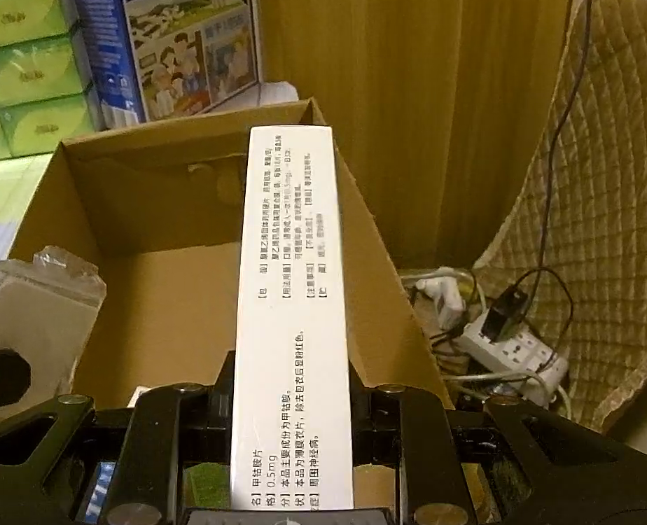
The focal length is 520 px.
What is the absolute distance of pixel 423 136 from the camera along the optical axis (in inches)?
33.79

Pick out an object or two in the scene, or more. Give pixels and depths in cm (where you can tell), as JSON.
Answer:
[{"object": "clear package", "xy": [8, 309]}, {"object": "long white medicine box", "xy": [292, 288], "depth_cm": 11.2}]

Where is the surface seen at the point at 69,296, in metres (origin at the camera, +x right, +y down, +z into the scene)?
(-0.085, 0.012, 0.162)

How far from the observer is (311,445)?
92 millimetres

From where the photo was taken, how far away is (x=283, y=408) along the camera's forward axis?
0.096 m

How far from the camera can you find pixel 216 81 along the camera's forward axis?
674mm

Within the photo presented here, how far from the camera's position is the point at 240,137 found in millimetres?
413

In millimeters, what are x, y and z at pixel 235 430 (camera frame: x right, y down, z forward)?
(-16, 31, 93)

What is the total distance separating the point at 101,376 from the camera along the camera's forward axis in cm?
36.5

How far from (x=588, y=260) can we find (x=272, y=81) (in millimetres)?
531

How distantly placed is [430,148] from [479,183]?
14.1cm

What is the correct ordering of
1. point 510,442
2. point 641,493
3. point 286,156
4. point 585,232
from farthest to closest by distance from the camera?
point 585,232 → point 286,156 → point 510,442 → point 641,493

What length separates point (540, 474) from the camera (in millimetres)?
65

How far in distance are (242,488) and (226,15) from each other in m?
0.673

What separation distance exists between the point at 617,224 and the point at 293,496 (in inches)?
26.29

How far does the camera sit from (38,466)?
6.1 centimetres

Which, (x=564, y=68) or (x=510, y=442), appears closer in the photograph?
(x=510, y=442)

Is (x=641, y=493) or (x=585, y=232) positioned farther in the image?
(x=585, y=232)
